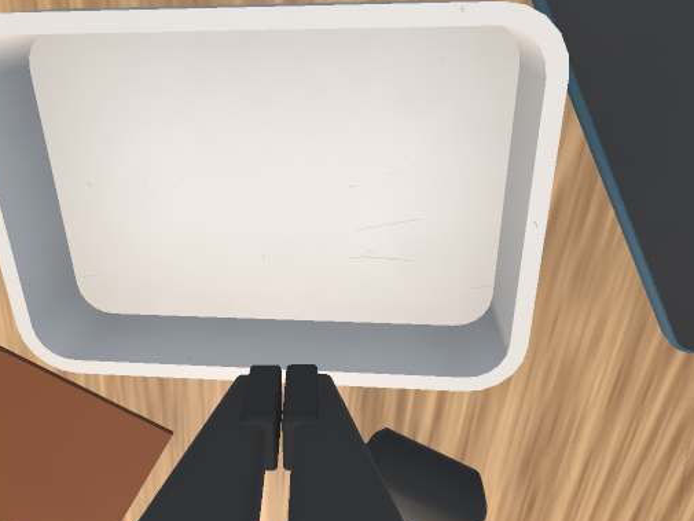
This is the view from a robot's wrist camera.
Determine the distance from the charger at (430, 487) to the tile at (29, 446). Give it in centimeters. It comes to 16.9 centimeters.
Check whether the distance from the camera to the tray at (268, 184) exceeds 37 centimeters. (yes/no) No
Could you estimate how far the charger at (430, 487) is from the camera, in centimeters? The charger at (430, 487) sits about 20.7 centimeters away.
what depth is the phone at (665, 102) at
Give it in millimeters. The phone at (665, 102) sits about 163 millimeters away.
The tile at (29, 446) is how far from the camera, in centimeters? About 24.1 centimeters.
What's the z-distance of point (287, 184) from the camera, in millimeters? Point (287, 184) sits about 184 millimeters away.
